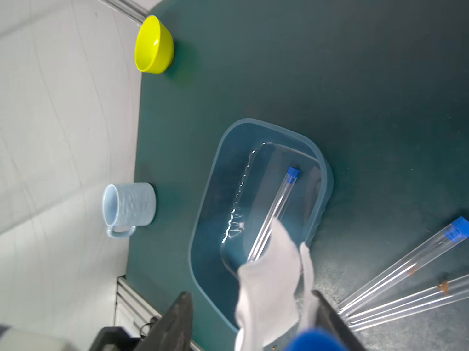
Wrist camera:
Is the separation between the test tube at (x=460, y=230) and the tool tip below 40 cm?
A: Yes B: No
A
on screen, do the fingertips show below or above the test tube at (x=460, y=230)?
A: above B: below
B
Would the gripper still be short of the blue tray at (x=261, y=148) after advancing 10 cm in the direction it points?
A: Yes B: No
A
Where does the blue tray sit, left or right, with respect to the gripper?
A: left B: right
B
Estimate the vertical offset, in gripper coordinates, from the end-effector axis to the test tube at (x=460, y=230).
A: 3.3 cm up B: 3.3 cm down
B
